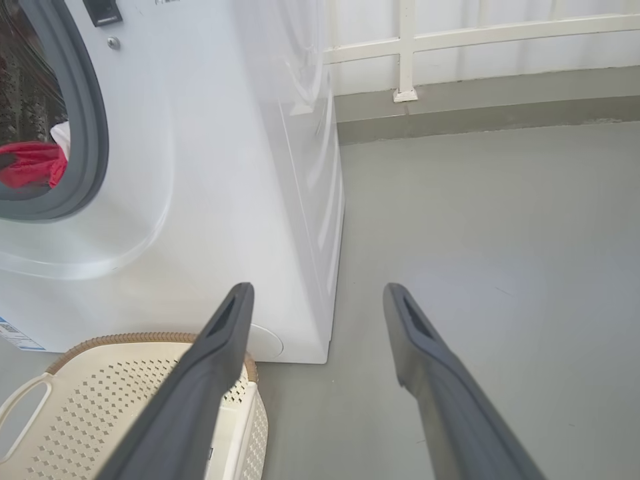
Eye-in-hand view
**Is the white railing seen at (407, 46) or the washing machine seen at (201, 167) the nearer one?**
Checking the white railing seen at (407, 46) against the washing machine seen at (201, 167), the one with less depth is the washing machine.

